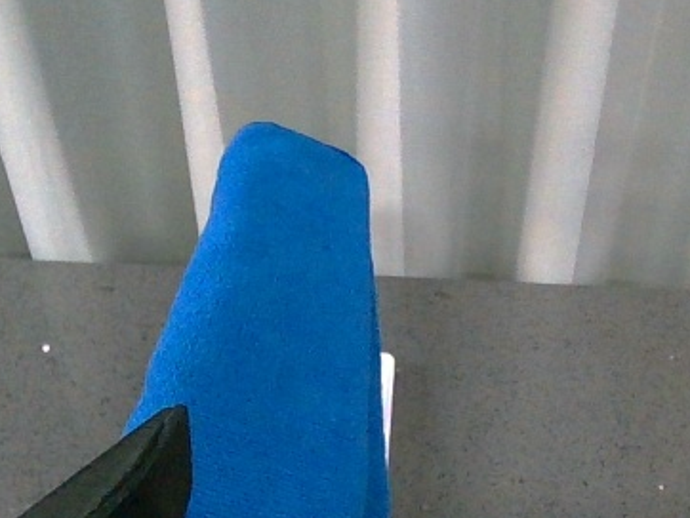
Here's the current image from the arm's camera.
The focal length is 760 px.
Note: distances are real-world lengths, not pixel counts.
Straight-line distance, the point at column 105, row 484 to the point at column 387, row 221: 56.9 cm.
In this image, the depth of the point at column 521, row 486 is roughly 45.2 cm.
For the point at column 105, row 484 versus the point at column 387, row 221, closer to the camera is the point at column 105, row 484.
